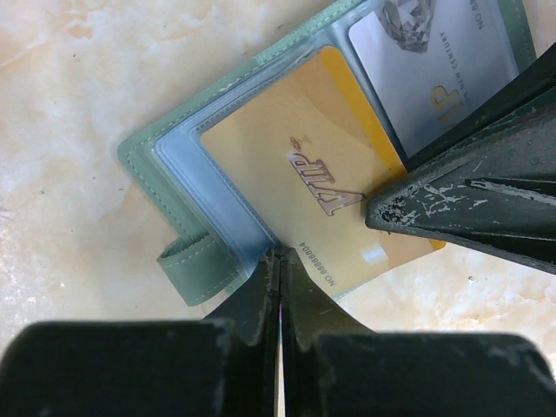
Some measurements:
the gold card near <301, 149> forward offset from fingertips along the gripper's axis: 2.0 cm
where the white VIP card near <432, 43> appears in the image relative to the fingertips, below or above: Above
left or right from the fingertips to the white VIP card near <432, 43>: Right
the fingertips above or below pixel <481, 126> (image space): Below
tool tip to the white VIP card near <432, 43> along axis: 5.9 cm
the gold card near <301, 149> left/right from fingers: Right 0.7 cm
